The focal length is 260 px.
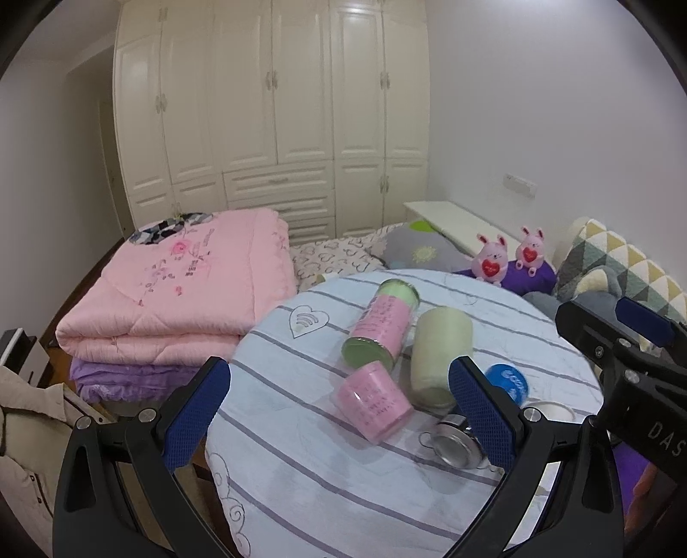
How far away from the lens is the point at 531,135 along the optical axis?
0.90 m

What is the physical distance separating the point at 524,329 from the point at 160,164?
6.750 feet

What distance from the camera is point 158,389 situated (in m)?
0.70

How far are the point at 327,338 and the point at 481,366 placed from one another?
0.22 metres

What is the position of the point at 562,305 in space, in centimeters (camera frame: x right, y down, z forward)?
(11.0, 1.1, 9.5)

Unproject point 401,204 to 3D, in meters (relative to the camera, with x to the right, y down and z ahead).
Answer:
(0.520, -0.631, 2.046)

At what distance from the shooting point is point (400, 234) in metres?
1.33

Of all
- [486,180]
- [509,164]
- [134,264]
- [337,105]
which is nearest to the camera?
[134,264]

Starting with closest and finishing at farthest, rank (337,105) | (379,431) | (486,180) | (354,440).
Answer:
(379,431) → (354,440) → (486,180) → (337,105)

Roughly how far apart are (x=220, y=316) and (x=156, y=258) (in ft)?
1.72

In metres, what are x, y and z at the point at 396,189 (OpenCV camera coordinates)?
(0.466, -0.730, 1.972)

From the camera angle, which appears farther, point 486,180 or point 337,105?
point 337,105

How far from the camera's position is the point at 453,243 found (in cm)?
123.5

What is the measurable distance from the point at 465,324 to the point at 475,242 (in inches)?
42.41

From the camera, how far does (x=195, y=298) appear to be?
0.71m

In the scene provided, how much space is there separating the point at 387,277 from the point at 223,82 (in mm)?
1703

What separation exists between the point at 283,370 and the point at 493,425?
286 millimetres

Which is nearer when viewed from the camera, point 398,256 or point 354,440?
point 354,440

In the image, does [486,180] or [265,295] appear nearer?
[265,295]

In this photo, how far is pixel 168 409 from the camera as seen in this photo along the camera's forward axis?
0.218 ft

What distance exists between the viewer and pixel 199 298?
70.9cm

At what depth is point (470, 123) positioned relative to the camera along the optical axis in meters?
1.31

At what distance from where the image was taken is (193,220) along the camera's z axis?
117.9 centimetres
